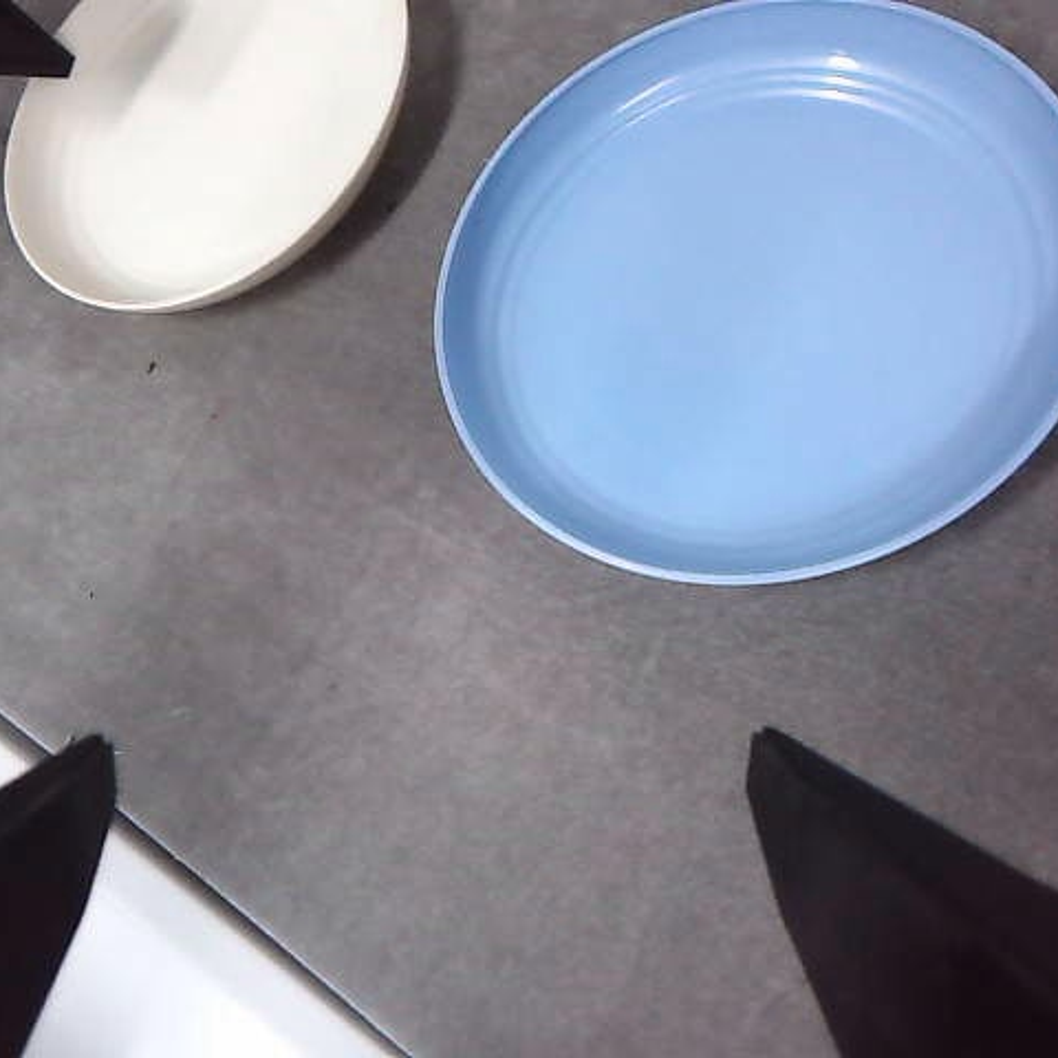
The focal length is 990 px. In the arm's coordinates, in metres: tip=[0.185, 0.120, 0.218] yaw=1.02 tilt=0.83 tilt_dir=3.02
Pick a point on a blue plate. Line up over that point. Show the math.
Blue plate: at (774, 285)
Where the gripper would land: (708, 849)
Gap right in the picture: about 0.039 m
Gap up in the picture: about 0.178 m
Picture right, in the arm's axes = (cos(yaw), sin(yaw)) = (cos(1.02), sin(1.02)) = (0.523, 0.852)
Picture up, in the arm's axes = (-sin(yaw), cos(yaw)) = (-0.852, 0.523)
Move = gap right * picture right + gap up * picture up = 0.039 * (0.523, 0.852) + 0.178 * (-0.852, 0.523) = (-0.131, 0.126) m
Target = tip + move = (0.185, 0.120) + (-0.131, 0.126) = (0.054, 0.246) m
Distance to move = sqrt((-0.131)^2 + 0.126^2) = 0.182 m
Lined up already (within 0.02 m)? 0.182 >= 0.02, so no
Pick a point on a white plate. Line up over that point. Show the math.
White plate: at (210, 133)
Where the gripper would land: (708, 849)
Gap right in the picture: about -0.184 m
Gap up in the picture: about 0.304 m
Picture right, in the arm's axes = (cos(yaw), sin(yaw)) = (cos(1.02), sin(1.02)) = (0.523, 0.852)
Picture up, in the arm's axes = (-sin(yaw), cos(yaw)) = (-0.852, 0.523)
Move = gap right * picture right + gap up * picture up = -0.184 * (0.523, 0.852) + 0.304 * (-0.852, 0.523) = (-0.355, 0.002) m
Target = tip + move = (0.185, 0.120) + (-0.355, 0.002) = (-0.170, 0.122) m
Distance to move = sqrt((-0.355)^2 + 0.002^2) = 0.355 m
Lined up already (within 0.02 m)? 0.355 >= 0.02, so no
